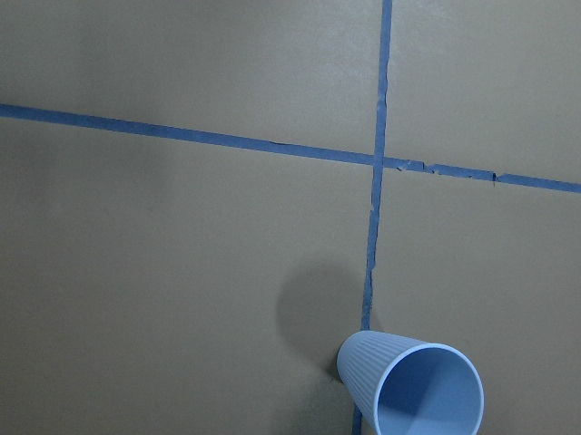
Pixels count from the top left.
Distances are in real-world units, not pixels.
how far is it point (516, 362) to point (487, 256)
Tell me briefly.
0.111 meters
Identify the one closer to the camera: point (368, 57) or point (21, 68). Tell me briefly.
Point (21, 68), it seems.
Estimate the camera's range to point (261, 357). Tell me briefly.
Looks like 0.367 meters.
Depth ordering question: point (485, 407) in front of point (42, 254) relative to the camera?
nope
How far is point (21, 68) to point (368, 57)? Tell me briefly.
roughly 0.297 meters
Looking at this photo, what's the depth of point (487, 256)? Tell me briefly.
Maybe 0.422 meters.
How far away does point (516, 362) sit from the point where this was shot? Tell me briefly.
Roughly 0.423 meters.
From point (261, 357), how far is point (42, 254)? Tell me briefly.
The distance is about 0.197 meters.
